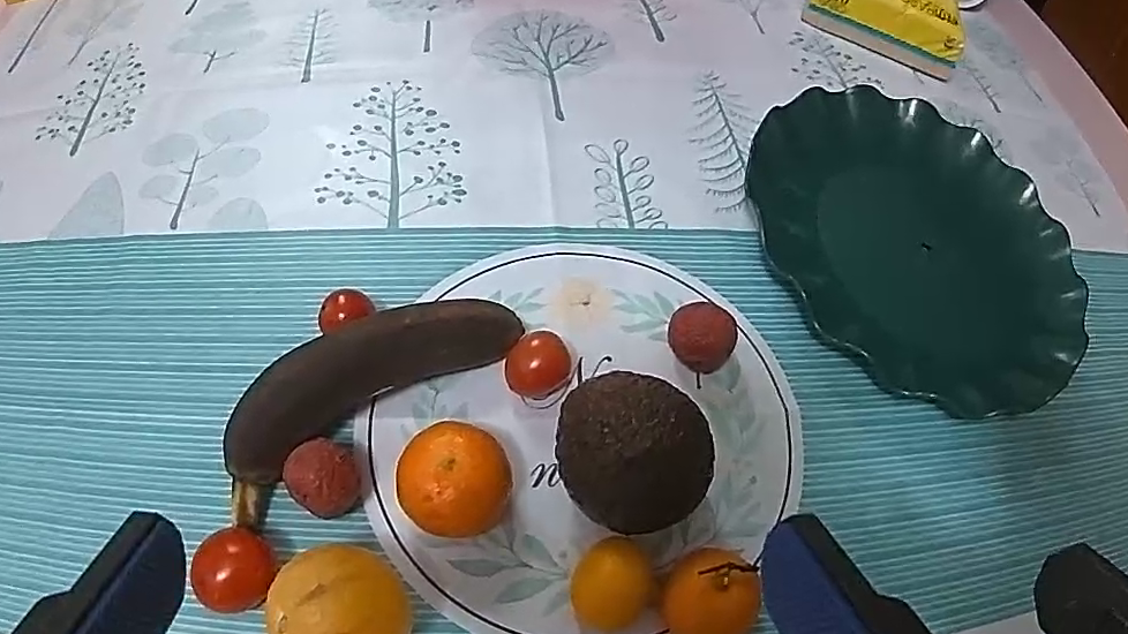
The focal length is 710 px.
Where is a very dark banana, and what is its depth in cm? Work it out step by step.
Location: (355, 378)
Opposite edges: (224, 460), (485, 300)
Apparent size = √((485 - 224)² + (460 - 300)²) = 306 px
True size ≈ 13.1 cm
Depth = focal length · true size / apparent size = 710 · 13.1 / 306 = 30.4 cm
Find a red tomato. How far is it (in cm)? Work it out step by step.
Location: (536, 363)
Opposite edges: (514, 393), (564, 343)
Apparent size = √((564 - 514)² + (393 - 343)²) = 71 px
True size ≈ 3.0 cm
Depth = focal length · true size / apparent size = 710 · 3.0 / 71 = 30.0 cm
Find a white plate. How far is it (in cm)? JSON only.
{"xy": [747, 372], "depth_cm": 31.9}
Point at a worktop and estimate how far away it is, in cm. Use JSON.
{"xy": [471, 96], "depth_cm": 42.9}
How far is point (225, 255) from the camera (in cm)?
36.2
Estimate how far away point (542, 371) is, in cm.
29.8
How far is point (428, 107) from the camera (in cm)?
42.3
